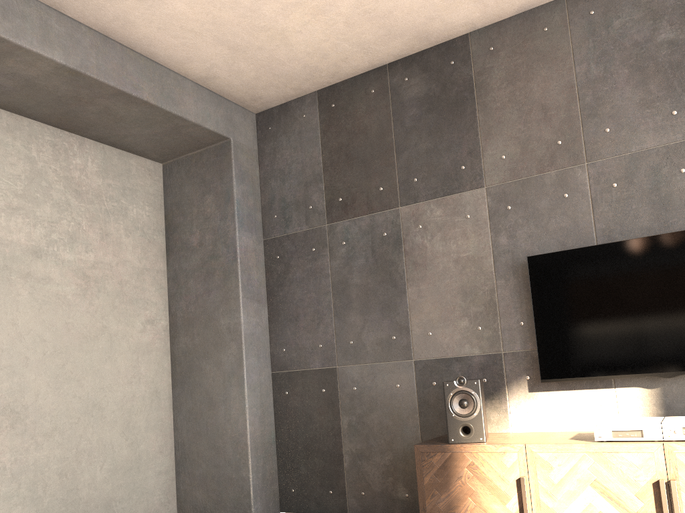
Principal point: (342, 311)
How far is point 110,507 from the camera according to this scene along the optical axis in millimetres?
3968

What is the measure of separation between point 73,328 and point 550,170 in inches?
124

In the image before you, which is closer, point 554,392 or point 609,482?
point 609,482

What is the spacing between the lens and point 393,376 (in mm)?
3888

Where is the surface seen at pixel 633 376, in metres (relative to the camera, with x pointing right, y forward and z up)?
(1.51, 3.07, -0.34)

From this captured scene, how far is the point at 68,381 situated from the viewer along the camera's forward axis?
382 cm

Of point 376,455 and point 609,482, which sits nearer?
point 609,482

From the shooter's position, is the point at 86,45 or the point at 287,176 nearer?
the point at 86,45

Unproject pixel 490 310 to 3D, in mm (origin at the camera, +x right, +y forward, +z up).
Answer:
(895, 3569, -2)

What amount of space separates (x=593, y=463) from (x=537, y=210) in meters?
1.48

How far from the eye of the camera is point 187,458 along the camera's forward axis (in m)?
4.41

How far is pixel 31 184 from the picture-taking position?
3.77m

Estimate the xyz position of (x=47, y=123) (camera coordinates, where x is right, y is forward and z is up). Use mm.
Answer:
(-1945, 3900, 1239)

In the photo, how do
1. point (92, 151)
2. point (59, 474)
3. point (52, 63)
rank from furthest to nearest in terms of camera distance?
point (92, 151)
point (59, 474)
point (52, 63)

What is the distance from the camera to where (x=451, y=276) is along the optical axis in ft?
12.2

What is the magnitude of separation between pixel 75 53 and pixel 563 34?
9.13 feet

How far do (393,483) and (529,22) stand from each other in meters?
2.98

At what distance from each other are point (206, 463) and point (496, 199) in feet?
8.96

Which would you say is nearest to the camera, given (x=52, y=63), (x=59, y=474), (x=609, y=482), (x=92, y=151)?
(x=609, y=482)

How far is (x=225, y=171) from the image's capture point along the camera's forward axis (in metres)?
4.38

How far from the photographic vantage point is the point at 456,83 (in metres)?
3.77

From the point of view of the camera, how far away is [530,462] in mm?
2888

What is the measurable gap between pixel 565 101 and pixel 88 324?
3329 millimetres
